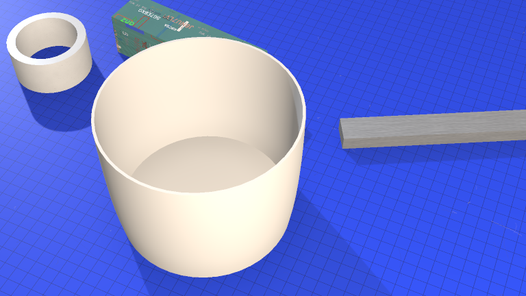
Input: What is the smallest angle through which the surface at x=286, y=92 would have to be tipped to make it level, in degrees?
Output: 90
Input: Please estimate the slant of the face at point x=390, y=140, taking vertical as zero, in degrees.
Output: 0
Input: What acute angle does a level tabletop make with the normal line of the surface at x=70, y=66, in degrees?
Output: 0
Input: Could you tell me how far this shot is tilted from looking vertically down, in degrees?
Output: 40
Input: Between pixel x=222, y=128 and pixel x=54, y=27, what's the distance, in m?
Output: 0.273
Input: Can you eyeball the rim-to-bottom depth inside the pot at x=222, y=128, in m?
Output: 0.145
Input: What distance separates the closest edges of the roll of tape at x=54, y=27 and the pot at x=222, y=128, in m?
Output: 0.149
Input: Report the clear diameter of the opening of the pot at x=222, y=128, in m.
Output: 0.195
